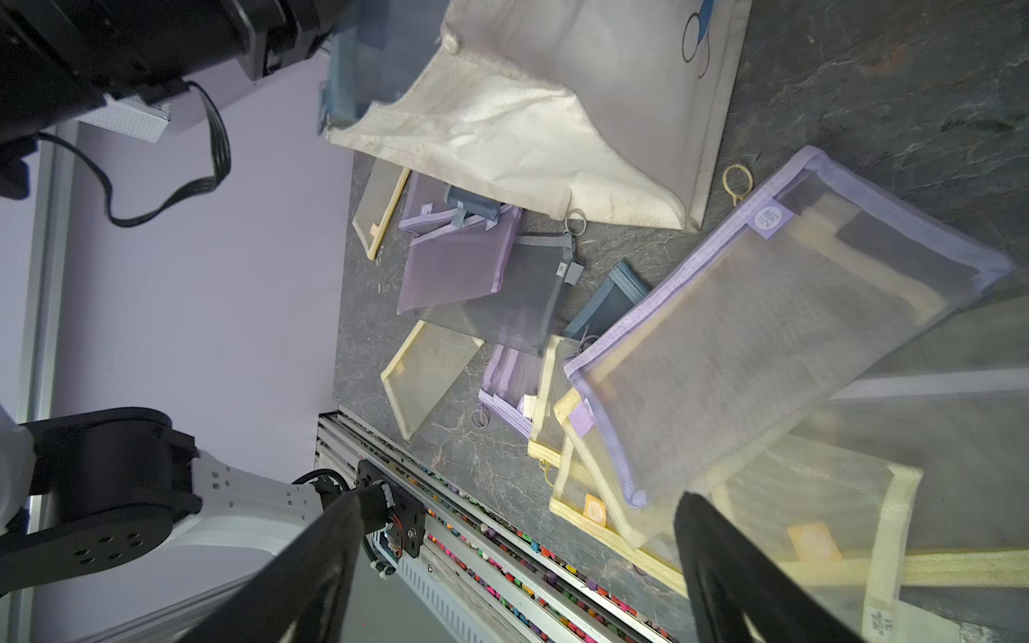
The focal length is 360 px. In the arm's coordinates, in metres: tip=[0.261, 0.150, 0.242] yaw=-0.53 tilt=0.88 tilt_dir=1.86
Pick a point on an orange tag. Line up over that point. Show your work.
Orange tag: at (816, 547)
Where the gripper would land: (725, 410)
Error right in the picture: about 0.049 m
Error up in the picture: about -0.076 m
Picture right, in the arm's axes = (cos(yaw), sin(yaw)) = (cos(-0.53), sin(-0.53)) = (0.863, -0.506)
Picture up, in the arm's axes = (-sin(yaw), cos(yaw)) = (0.506, 0.863)
Move = error right * picture right + error up * picture up = 0.049 * (0.863, -0.506) + (-0.076) * (0.506, 0.863) = (0.004, -0.090) m
Target = tip + move = (0.261, 0.150) + (0.004, -0.090) = (0.265, 0.060) m
Distance to move = sqrt(0.004^2 + (-0.090)^2) = 0.090 m
Lined up to begin with (within 0.02 m)? 0.090 >= 0.02, so no
